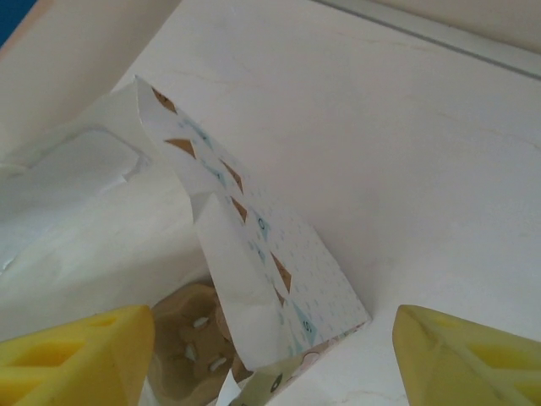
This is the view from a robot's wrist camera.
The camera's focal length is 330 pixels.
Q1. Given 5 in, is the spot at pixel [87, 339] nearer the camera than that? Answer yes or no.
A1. Yes

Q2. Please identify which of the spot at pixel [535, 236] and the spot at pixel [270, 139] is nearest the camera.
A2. The spot at pixel [535, 236]

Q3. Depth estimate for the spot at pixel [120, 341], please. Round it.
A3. Around 3 in

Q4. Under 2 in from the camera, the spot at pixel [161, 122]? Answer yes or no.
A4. No

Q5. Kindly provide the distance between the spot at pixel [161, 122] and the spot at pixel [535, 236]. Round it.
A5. Around 13 in

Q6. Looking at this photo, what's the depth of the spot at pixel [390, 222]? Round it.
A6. Around 13 in

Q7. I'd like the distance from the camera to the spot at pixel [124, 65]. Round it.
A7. Around 24 in

